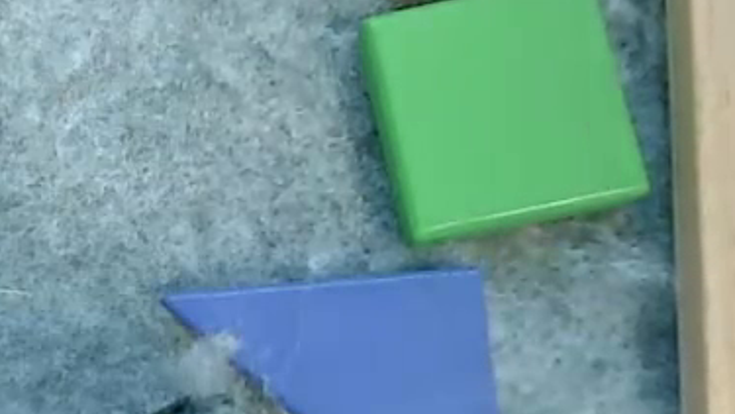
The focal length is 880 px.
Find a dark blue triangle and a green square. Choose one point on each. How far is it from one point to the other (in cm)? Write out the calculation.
Dark blue triangle: at (377, 362), depth ≈ 12.7 cm
Green square: at (504, 122), depth ≈ 12.9 cm
Difference in the image plane ≈ 3.9 cm
Depth difference = 12.9 - 12.7 = 0.2 cm
Distance = sqrt(difference in the image plane^2 + depth difference^2) = sqrt(3.9^2 + 0.2^2) = 3.9 cm
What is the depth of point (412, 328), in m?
0.127
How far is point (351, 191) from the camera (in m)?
0.139
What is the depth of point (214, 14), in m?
0.145
